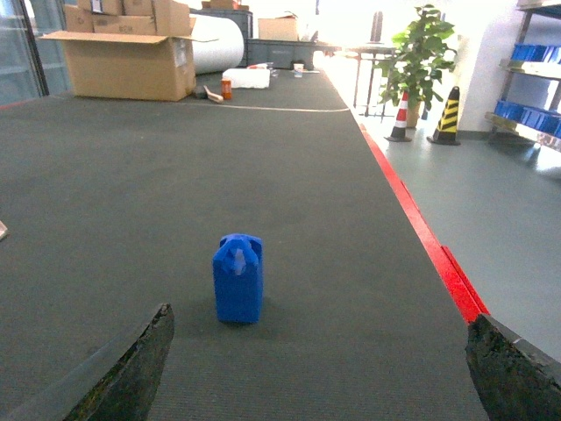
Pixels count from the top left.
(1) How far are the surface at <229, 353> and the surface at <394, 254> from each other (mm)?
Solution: about 286 mm
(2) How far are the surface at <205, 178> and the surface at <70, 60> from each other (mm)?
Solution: about 1111 mm
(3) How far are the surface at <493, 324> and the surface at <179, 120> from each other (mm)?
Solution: about 1215 mm
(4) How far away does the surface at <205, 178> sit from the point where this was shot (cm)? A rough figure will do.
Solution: about 75 cm
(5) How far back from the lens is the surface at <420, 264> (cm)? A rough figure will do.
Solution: about 49 cm
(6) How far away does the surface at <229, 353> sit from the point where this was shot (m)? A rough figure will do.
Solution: about 0.34 m
